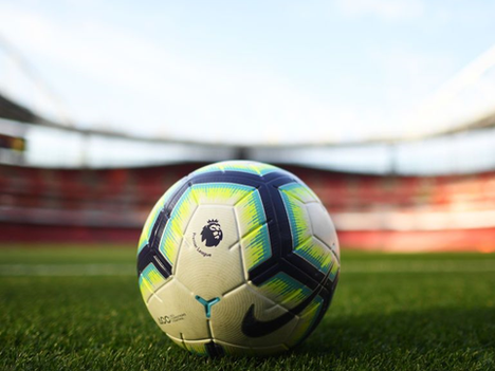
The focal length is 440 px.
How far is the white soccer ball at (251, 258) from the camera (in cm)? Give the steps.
Edge pixels: (137, 258), (340, 258)
Actual size ≈ 21.4 cm
Apparent size = 340 - 137 = 203 px
Depth = focal length · actual size / apparent size = 440 · 21.4 / 203 = 46.4 cm
